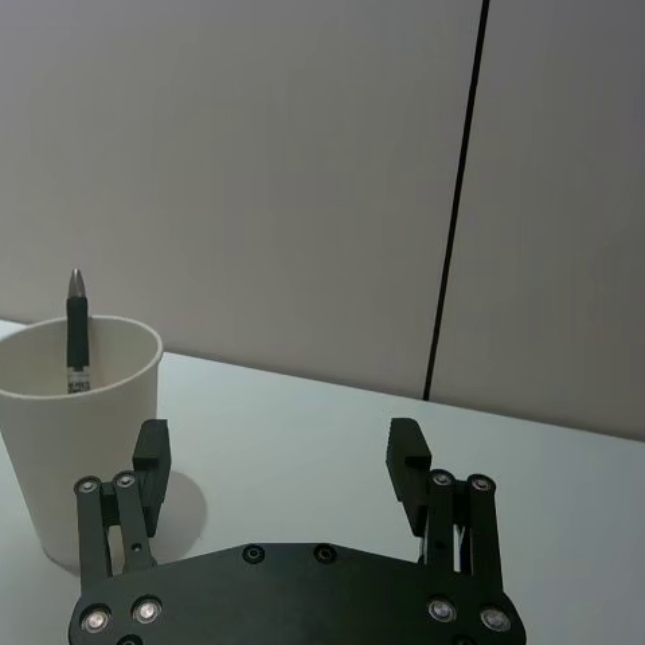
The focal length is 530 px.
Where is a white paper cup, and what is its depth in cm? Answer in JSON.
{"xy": [65, 437], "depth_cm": 22.9}
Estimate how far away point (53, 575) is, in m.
0.272
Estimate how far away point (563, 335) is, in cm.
38.0
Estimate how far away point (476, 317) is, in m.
0.399
